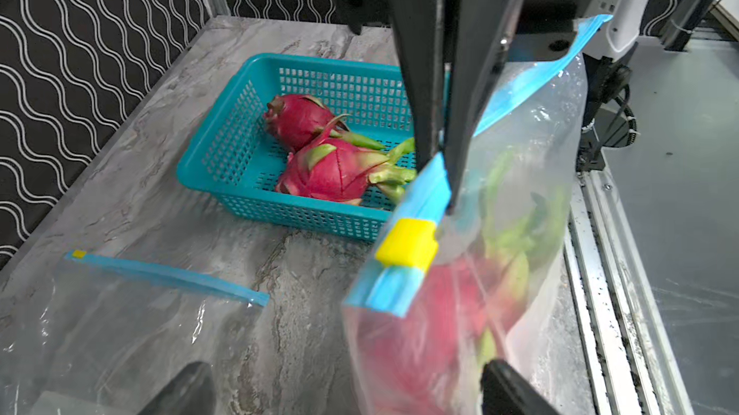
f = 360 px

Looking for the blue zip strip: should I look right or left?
left

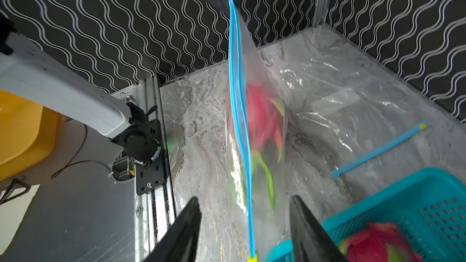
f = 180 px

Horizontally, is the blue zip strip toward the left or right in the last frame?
right

